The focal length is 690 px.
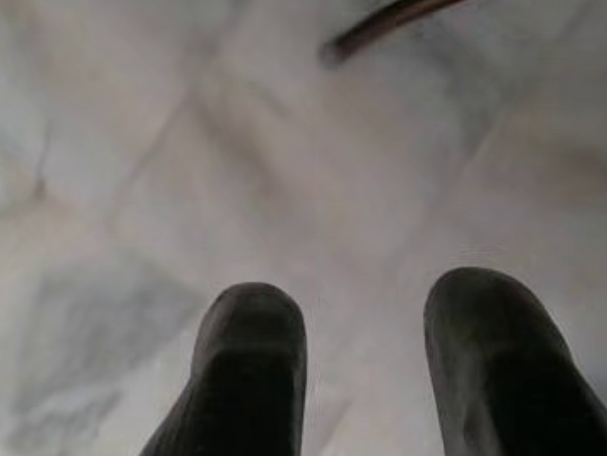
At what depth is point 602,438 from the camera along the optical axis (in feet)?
0.207

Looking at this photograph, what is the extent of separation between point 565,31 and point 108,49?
472mm

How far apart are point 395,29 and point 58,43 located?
0.377m

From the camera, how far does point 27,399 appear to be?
2.391 feet

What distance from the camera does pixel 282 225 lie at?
0.695 metres

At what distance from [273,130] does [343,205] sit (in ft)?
0.343

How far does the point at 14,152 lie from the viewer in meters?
0.788

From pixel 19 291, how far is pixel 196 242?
20.4cm

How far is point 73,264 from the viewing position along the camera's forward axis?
73.8cm

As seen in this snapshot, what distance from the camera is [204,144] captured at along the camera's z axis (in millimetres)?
729

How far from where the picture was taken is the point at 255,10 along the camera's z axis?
29.14 inches

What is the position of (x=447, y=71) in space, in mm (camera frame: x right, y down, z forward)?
(139, -149, 687)

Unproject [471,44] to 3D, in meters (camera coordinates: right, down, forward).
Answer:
(0.161, -0.174, 0.688)

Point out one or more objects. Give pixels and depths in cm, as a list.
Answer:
- pale tiled floor (29,217): 76.3 cm

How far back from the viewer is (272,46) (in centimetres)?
73.1

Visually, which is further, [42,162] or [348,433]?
[42,162]

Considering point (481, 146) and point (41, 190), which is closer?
point (481, 146)
